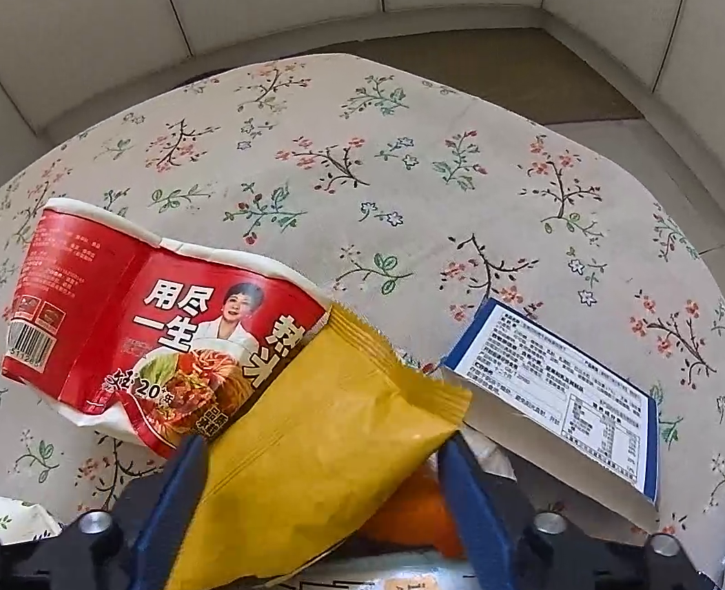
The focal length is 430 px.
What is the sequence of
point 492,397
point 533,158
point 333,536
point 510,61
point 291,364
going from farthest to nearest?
point 510,61 → point 533,158 → point 291,364 → point 492,397 → point 333,536

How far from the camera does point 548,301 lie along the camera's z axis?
0.190 metres

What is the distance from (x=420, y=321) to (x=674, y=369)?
0.440 ft

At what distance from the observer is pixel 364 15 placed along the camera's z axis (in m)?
0.756

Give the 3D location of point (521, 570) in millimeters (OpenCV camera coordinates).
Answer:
(31, 50, 62)

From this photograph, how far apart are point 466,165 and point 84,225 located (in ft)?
0.680

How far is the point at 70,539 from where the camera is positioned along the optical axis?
0.056m

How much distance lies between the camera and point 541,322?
18.4cm

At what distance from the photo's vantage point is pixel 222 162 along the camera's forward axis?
0.810ft

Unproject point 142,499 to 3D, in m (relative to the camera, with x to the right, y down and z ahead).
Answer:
(-0.047, 0.043, 0.074)

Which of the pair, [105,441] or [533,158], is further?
[533,158]

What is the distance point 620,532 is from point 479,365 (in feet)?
0.334

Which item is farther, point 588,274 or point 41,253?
point 588,274

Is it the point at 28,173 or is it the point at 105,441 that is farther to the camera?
the point at 28,173

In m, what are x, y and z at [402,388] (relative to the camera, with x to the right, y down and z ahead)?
(0.012, 0.028, 0.127)

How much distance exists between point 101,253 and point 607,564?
20.3 centimetres

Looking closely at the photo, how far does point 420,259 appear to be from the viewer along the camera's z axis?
20.6 cm

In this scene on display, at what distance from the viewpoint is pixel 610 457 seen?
0.116 m

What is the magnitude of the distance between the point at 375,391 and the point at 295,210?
127 mm

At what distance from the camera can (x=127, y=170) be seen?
0.821ft

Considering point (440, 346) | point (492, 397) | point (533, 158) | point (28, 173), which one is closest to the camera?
point (492, 397)

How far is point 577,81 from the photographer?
744mm

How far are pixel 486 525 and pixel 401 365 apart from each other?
0.205ft
